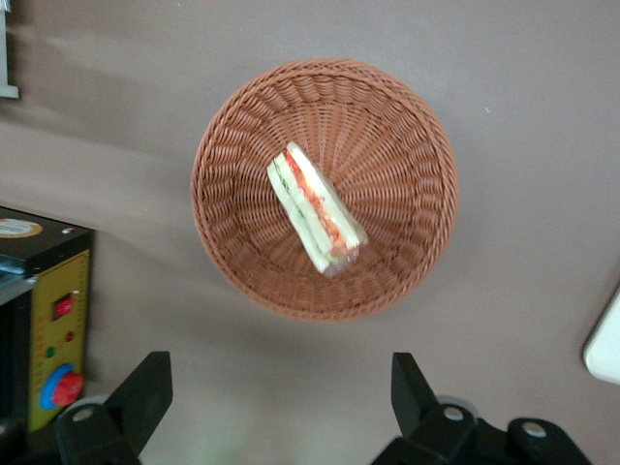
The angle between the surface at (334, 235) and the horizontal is 42°.
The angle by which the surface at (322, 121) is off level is 10°.
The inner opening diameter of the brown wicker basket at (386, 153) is 28 cm.
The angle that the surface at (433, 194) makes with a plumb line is 30°.
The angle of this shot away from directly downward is 17°.
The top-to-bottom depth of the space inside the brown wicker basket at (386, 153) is 4 cm.
